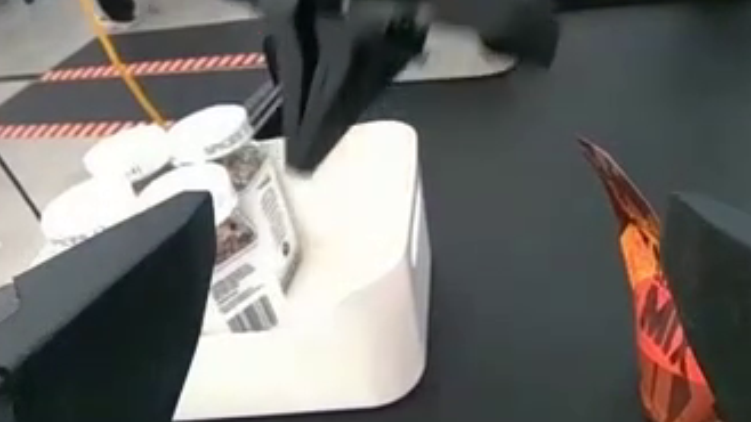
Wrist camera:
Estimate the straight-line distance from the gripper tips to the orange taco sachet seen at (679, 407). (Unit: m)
Around 0.228 m.
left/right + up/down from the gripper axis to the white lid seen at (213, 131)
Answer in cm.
Left 9.5 cm; down 9.0 cm.
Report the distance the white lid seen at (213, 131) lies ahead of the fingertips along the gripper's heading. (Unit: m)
Around 0.263 m.
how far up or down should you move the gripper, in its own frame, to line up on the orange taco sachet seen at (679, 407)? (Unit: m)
Down 0.152 m.
